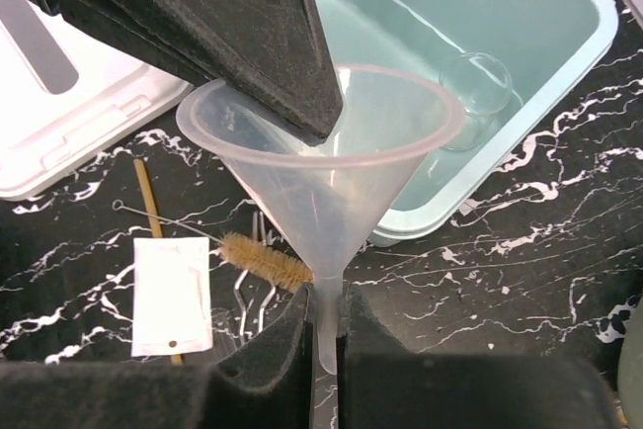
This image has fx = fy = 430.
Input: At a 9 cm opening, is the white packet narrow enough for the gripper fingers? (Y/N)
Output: Y
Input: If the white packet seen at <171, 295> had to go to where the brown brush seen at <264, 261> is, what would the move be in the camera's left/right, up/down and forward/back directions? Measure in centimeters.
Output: right 7.6 cm; up 2.8 cm; back 0.1 cm
